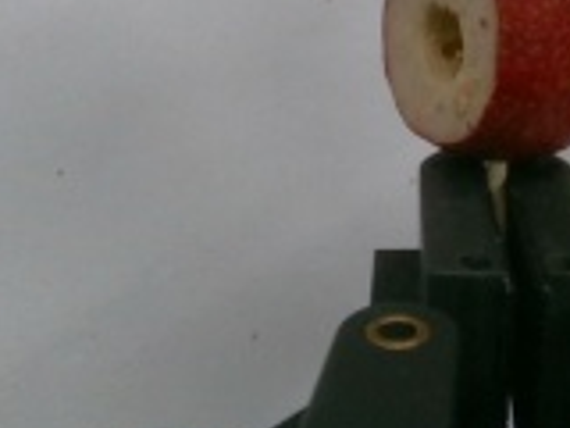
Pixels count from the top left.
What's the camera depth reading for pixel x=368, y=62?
17 centimetres
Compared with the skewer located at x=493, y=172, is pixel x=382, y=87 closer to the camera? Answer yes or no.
no
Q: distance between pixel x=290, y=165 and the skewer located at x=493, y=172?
8 centimetres
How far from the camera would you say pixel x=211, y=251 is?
15 centimetres
